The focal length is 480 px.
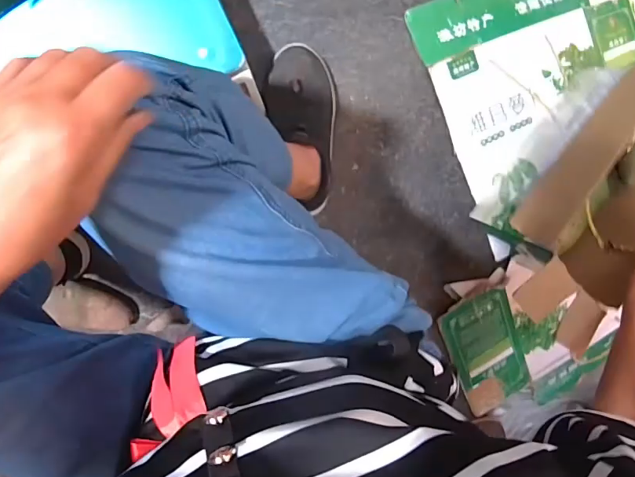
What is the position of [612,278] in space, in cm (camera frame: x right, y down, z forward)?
(43.2, 5.8, 61.2)

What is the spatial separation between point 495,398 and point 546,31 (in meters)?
0.702

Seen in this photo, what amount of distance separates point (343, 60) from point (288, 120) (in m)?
0.140

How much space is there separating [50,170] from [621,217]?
709mm

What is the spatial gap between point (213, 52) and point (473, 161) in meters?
0.448

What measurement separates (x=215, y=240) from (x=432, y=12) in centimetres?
55.8

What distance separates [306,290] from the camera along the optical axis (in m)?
0.369

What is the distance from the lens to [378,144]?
0.724 meters

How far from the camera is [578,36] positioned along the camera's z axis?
72.2 cm

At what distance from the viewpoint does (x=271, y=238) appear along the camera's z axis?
13.88 inches

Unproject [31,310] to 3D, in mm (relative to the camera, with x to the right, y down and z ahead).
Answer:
(-295, 73, 431)

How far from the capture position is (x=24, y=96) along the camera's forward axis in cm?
17.3

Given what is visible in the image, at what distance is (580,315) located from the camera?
544 mm

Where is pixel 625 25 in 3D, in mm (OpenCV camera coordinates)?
(586, -410, 720)

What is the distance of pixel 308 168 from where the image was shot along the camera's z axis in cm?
60.6

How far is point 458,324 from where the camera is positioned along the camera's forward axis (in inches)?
32.63

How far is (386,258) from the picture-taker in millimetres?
777
